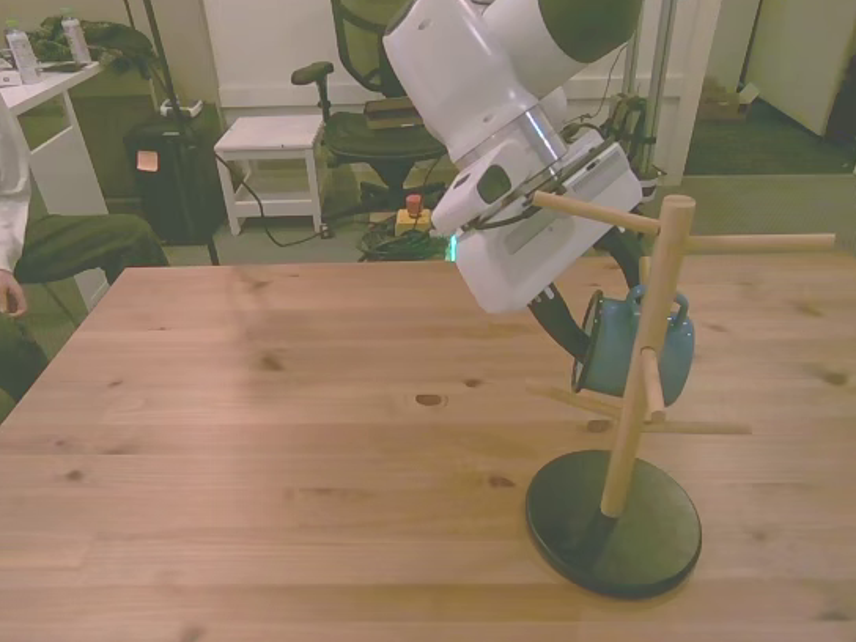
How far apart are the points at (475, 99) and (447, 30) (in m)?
0.056
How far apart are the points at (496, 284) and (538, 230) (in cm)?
6.7
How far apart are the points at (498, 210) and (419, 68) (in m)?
0.130
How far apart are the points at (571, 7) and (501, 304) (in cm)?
23.7
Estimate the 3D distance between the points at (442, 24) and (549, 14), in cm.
8.9
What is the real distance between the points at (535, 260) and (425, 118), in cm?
15.1
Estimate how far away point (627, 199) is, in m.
0.559
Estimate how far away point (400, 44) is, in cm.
49.4
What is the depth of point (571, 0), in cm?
47.6
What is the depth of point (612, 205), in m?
0.551
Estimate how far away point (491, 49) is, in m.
0.488
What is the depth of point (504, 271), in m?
0.491
